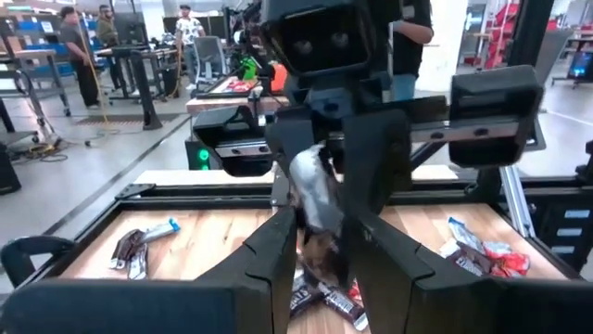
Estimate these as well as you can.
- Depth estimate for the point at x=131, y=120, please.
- About 4.36 m
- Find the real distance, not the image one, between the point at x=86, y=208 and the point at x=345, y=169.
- About 2.79 m
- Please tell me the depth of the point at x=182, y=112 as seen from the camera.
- About 4.75 m
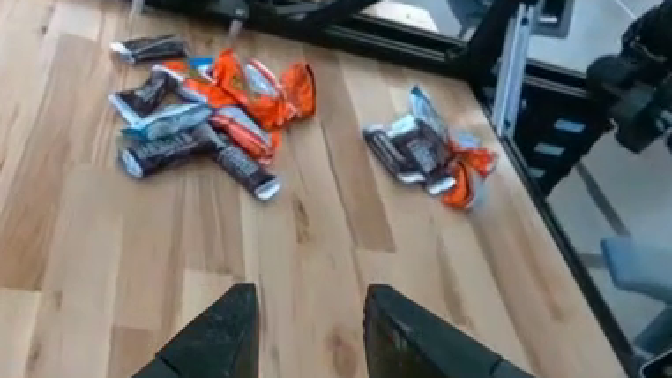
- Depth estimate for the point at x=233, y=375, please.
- About 0.07 m
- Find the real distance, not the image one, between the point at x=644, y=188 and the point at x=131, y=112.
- About 2.87 m
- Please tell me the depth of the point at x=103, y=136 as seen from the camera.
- About 0.44 m
